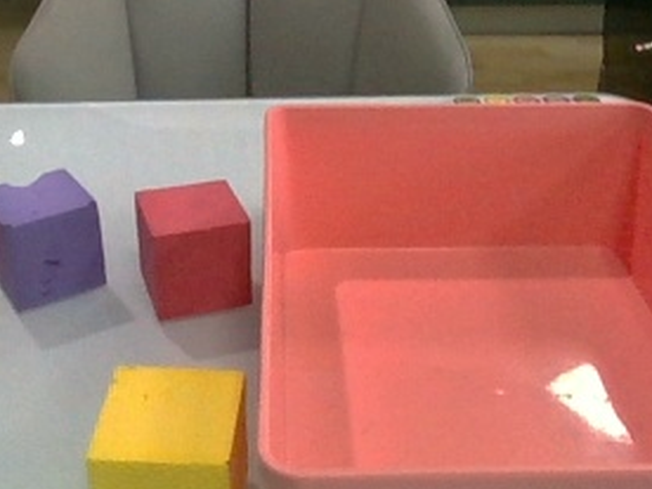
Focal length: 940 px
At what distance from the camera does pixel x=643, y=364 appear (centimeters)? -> 54.7
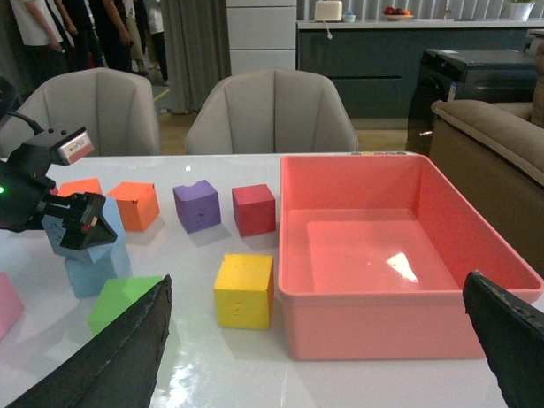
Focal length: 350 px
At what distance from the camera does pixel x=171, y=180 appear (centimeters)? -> 76.3
